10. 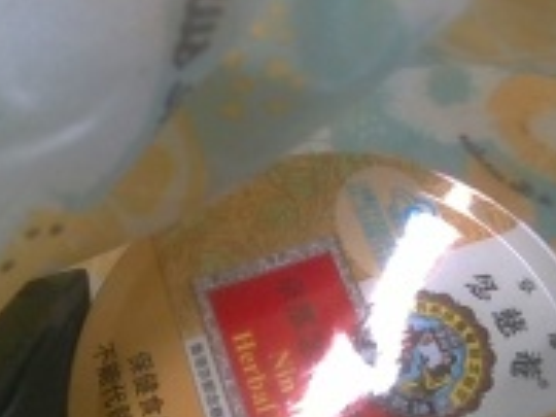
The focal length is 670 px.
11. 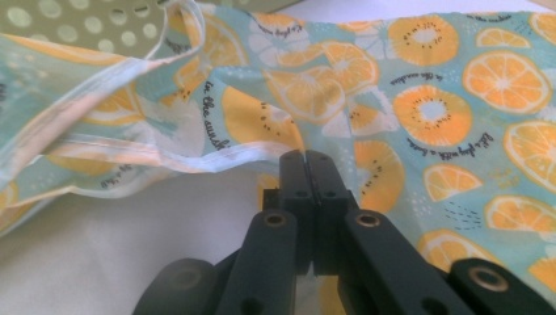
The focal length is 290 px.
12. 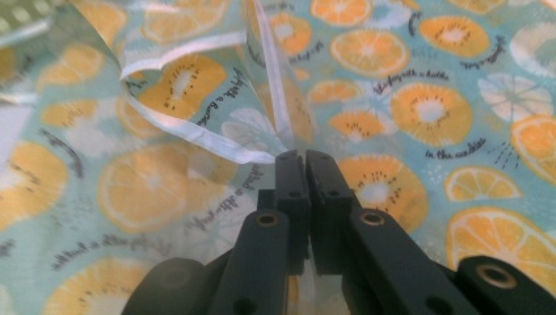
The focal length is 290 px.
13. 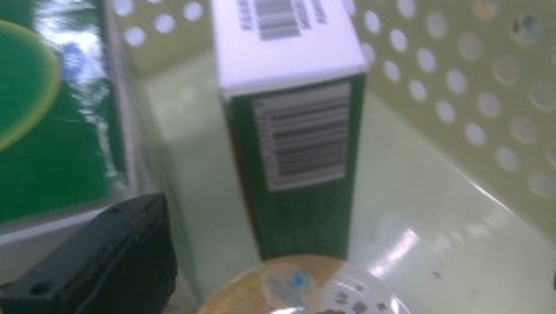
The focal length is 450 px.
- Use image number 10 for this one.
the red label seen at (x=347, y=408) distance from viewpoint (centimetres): 7.2
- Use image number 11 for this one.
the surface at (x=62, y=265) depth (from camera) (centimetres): 12.8
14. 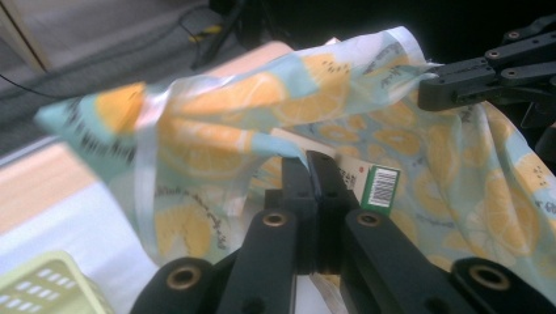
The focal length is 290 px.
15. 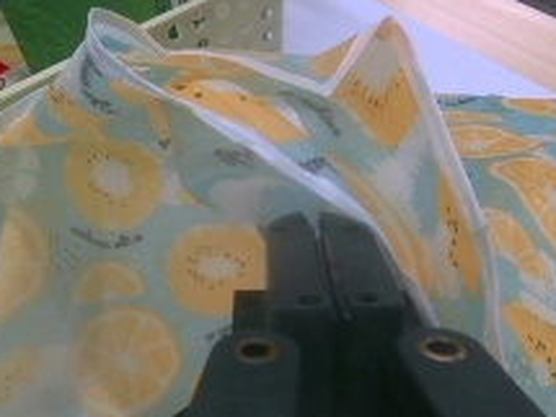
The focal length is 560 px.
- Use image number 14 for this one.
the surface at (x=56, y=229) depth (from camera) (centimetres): 31.8
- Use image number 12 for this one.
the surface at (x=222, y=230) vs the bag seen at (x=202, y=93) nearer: surface at (x=222, y=230)
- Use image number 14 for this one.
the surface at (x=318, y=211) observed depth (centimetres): 8.1
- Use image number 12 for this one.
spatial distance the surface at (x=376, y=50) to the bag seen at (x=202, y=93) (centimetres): 12.4
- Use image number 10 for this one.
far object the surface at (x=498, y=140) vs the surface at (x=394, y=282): surface at (x=498, y=140)
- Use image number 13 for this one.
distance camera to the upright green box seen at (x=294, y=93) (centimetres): 8.7
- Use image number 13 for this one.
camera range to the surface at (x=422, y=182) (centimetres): 17.8
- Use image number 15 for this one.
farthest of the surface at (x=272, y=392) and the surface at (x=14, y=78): surface at (x=14, y=78)
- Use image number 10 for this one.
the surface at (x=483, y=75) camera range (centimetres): 22.7
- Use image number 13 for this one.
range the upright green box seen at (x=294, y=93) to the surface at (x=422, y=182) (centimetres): 11.0
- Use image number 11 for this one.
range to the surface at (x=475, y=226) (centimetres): 11.4
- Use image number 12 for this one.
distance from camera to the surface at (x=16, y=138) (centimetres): 17.0
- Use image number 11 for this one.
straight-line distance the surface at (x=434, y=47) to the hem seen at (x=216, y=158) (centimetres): 16.3
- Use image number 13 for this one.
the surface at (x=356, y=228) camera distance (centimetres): 16.9
